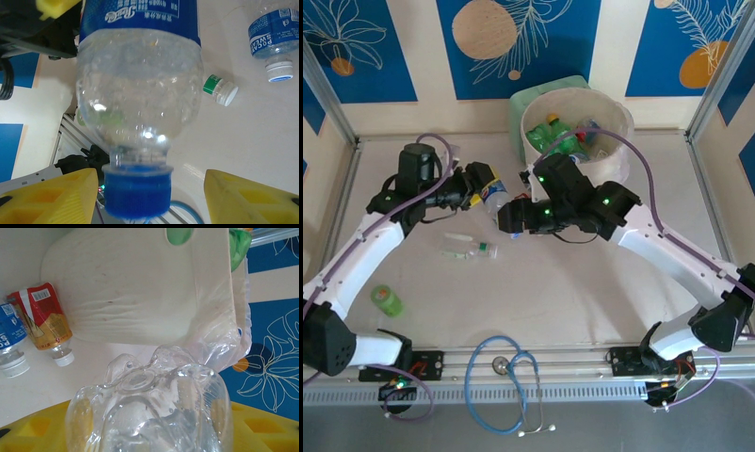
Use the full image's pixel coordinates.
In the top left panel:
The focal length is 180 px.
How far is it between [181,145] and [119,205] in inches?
12.41

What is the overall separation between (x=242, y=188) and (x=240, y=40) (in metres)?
0.327

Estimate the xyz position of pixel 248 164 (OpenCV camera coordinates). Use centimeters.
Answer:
(16.7, 8.9, 30.6)

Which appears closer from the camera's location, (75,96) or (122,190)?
(122,190)

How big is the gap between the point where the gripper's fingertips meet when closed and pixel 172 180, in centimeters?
32.2

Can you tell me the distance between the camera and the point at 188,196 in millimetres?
367

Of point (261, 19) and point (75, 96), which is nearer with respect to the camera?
point (261, 19)

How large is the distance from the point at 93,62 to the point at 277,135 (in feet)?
1.014

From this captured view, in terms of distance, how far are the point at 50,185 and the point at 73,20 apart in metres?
0.124

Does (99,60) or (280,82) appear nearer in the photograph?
(99,60)

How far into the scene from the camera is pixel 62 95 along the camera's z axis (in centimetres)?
66.0

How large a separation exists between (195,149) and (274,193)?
0.303 meters

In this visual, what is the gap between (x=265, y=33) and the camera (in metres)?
0.250

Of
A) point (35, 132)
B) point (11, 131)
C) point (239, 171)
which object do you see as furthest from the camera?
point (35, 132)

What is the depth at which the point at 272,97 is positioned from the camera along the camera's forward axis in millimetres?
292

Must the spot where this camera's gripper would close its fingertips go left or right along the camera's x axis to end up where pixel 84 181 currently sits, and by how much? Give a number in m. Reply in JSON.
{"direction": "left", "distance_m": 0.028}

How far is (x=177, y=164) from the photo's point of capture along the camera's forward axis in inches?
15.24

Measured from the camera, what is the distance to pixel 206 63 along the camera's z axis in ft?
1.189

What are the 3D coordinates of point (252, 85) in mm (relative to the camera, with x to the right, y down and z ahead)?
(177, -45, 310)

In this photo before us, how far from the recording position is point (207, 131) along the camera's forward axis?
35.2cm

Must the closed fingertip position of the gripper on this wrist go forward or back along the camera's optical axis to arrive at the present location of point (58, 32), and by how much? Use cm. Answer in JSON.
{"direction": "forward", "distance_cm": 2.7}

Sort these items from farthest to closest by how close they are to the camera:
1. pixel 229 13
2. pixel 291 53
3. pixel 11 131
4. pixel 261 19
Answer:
1. pixel 11 131
2. pixel 229 13
3. pixel 291 53
4. pixel 261 19

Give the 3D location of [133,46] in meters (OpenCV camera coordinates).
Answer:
(-0.007, -0.028, 0.079)

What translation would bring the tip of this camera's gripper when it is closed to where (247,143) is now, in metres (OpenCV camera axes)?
(0.166, 0.020, 0.215)

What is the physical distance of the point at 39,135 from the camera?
2.124ft

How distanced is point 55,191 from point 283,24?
30.7 cm

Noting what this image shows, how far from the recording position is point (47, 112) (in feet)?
2.099
